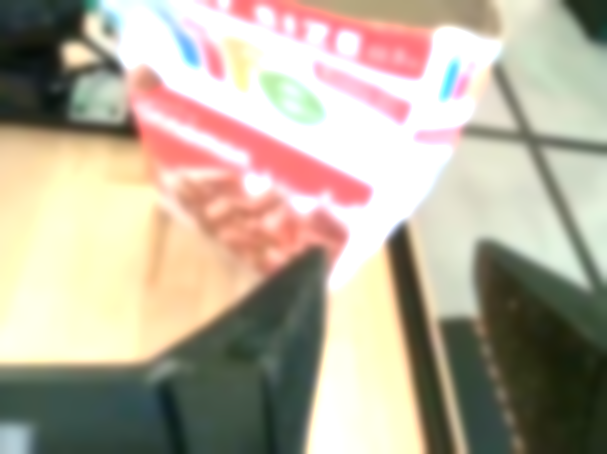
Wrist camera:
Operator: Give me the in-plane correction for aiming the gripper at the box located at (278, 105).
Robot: left 5.3 cm / up 0.7 cm
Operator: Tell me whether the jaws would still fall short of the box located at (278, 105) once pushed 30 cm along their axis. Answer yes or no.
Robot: no
